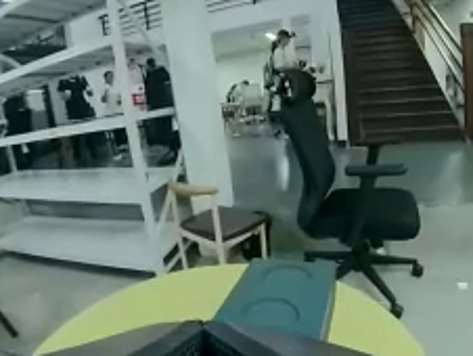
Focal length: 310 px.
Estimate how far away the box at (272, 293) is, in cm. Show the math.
True size ≈ 15.0 cm
Edges: (233, 287), (333, 303)
Apparent size = sqrt((333 - 233)^2 + (303 - 287)^2) = 101 px
Distance from the camera = focal length * true size / apparent size = 310 * 15.0 / 101 = 46.0 cm
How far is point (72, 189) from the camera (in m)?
1.872
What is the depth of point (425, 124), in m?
2.962
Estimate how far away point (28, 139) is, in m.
1.780
